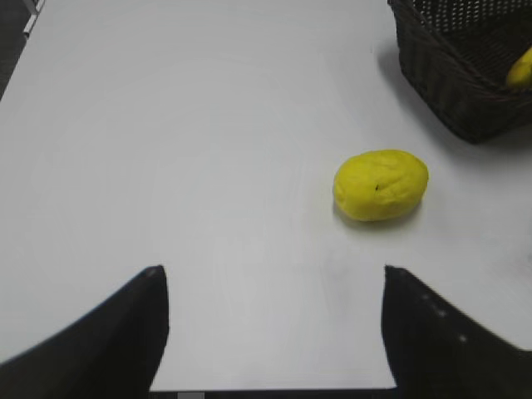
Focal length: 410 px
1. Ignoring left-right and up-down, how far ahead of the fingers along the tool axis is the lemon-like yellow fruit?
8.5 in
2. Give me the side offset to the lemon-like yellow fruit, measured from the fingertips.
Right by 3.5 in
